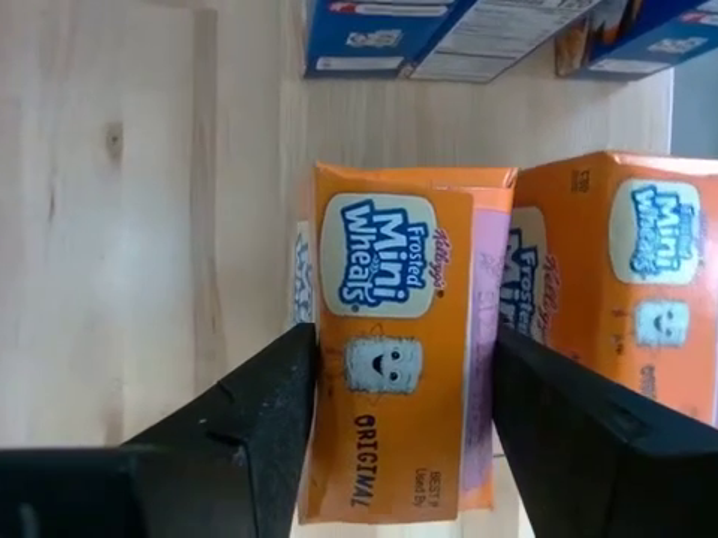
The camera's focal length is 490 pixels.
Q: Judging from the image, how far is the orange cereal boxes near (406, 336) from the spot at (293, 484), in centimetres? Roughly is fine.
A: Close to 3 centimeters.
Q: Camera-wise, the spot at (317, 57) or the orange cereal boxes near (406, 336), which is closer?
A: That's the orange cereal boxes near (406, 336).
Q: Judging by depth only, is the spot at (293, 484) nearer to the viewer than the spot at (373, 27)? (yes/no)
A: Yes.
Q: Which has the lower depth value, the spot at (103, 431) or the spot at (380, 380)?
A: Should be the spot at (380, 380).
